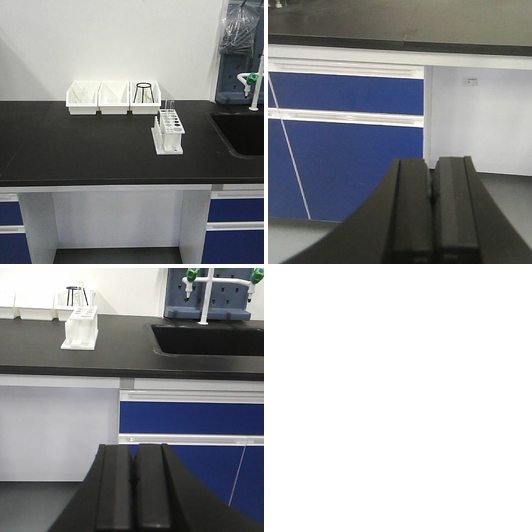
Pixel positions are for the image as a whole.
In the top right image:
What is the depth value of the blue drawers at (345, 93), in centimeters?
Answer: 78.0
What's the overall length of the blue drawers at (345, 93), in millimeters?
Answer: 385
